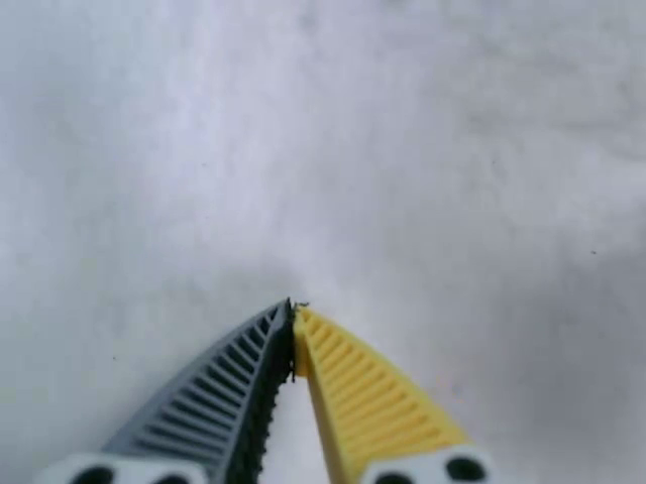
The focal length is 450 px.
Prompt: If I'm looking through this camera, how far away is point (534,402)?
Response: 5.3 inches.

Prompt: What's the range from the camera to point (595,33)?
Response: 5.8 inches.

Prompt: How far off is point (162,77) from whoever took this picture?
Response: 6.0 inches.

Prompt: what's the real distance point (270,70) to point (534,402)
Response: 5.2 inches.

